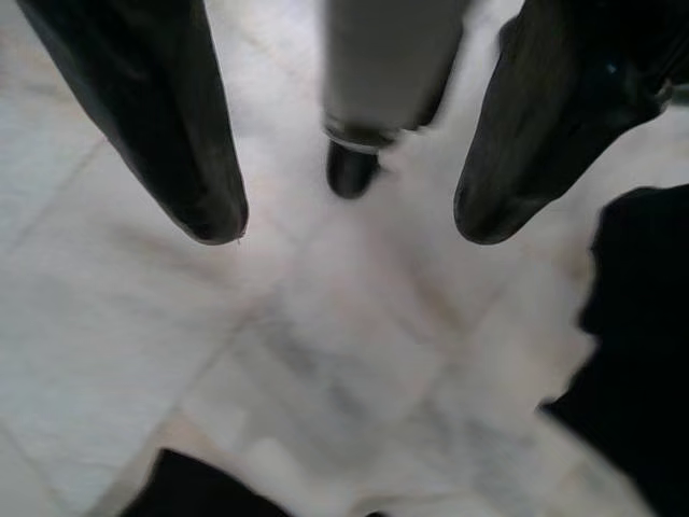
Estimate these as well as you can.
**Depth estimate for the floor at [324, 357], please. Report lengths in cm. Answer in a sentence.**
From where the picture was taken, the floor at [324, 357] is about 60.0 cm away.

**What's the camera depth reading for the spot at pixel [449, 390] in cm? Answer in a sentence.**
The camera is separated from the spot at pixel [449, 390] by 60.8 cm.

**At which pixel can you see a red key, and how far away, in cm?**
I don't see any red key in this image.

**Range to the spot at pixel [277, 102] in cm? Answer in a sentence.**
Along the camera's viewing axis, the spot at pixel [277, 102] is 58.1 cm out.

